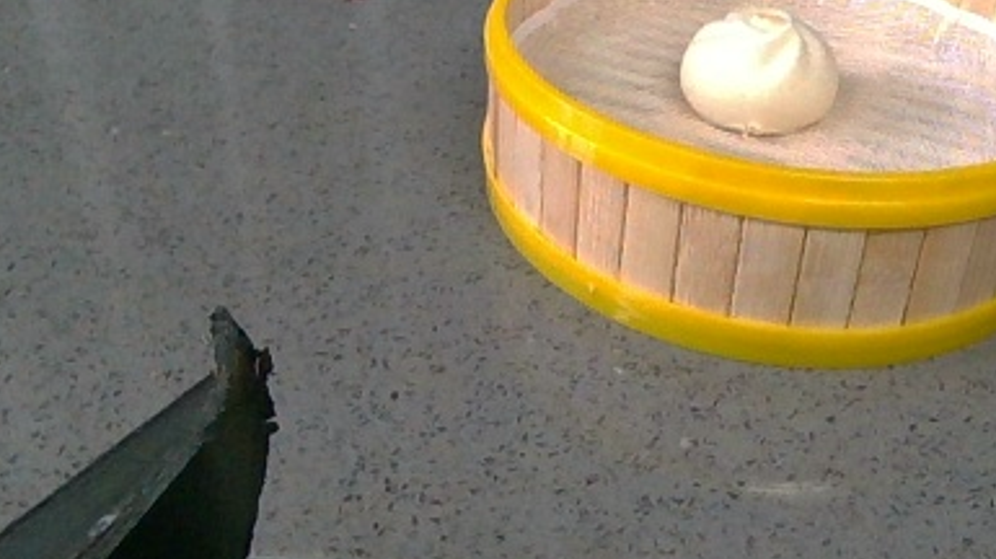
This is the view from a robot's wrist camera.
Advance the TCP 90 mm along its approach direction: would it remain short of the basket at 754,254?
Yes
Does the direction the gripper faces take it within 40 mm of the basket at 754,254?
No
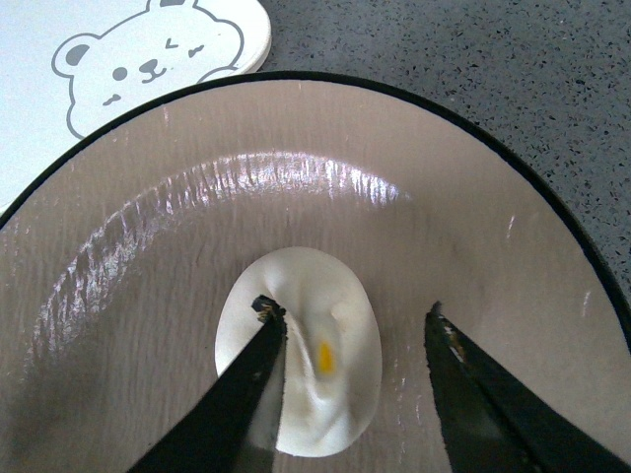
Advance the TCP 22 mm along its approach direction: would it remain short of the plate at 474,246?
Yes
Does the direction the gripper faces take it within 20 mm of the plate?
No
